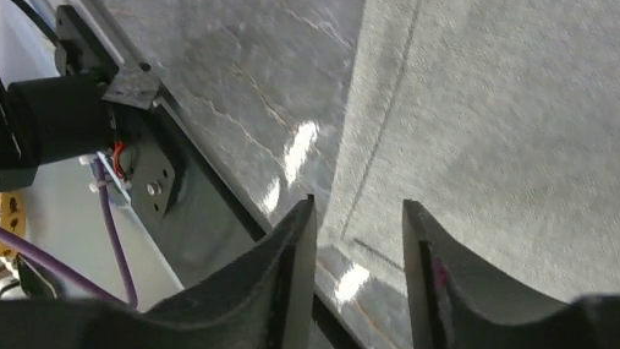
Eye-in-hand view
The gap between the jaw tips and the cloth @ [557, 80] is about 77 mm.
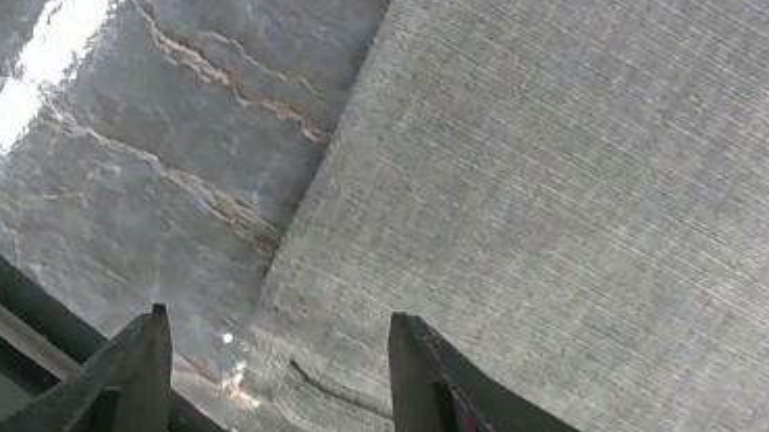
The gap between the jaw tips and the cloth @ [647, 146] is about 84 mm.
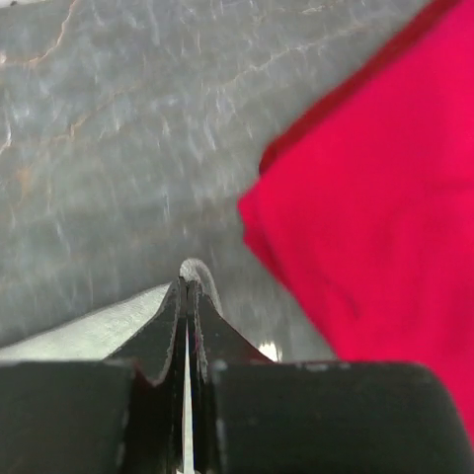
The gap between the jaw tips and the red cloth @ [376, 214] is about 144 mm.
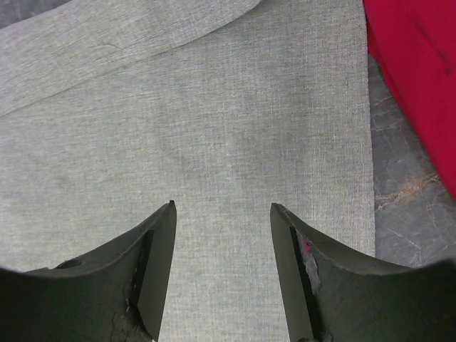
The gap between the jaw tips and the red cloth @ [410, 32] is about 146 mm.
